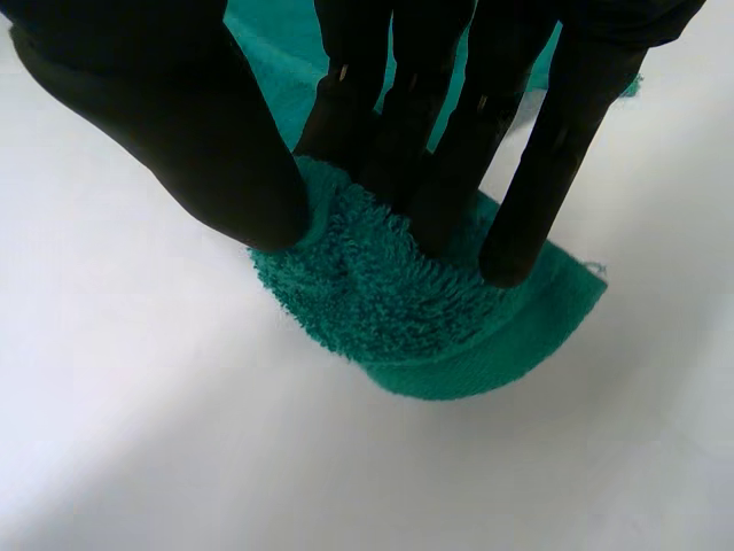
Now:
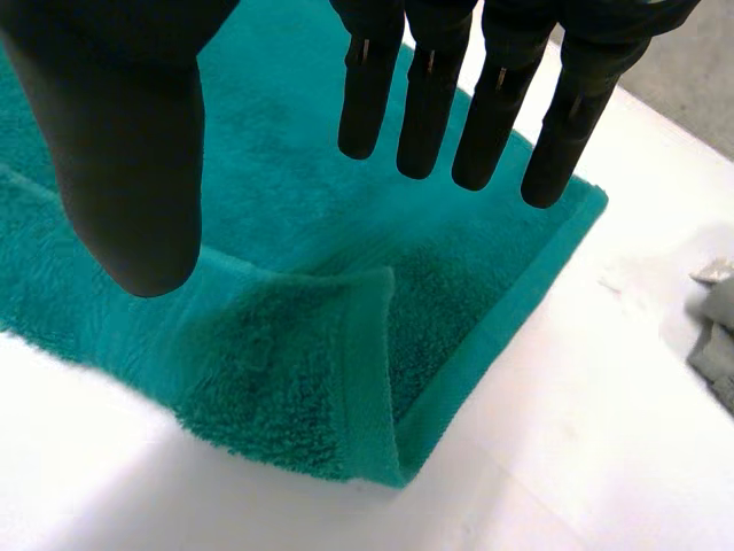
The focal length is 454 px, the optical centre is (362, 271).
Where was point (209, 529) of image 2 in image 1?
[409, 481]
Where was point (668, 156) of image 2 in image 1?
out of view
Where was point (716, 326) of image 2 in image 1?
out of view
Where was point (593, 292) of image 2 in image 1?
out of view
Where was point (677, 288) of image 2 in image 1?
out of view
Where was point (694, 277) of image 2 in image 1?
out of view
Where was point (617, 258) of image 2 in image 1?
out of view
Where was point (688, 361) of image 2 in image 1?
out of view
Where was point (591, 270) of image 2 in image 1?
out of view
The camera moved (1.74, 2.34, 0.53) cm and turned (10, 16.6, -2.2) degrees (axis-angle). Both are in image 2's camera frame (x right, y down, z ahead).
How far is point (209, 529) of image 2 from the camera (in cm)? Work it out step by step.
Same point in image 1: (409, 481)
Lens distortion: small
Without the rotation = (409, 481) rotated by (-10, -16.6, 2.2) degrees = (263, 591)
Shift in y = 591 - 529 = 62 px
Pixels from centre = 591 - 271 = 320 px
Depth = (focal length * move down - pixels from centre * move ahead) / shift = (454 * 2.34 - 320 * 0.53) / 62 = (1062.36 - 169.6) / 62 = 892.76 / 62 = 14.4 cm
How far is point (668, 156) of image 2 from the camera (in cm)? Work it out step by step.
Same point in image 1: out of view, so can't triangulate
Depth by eye ~ 45.9 cm
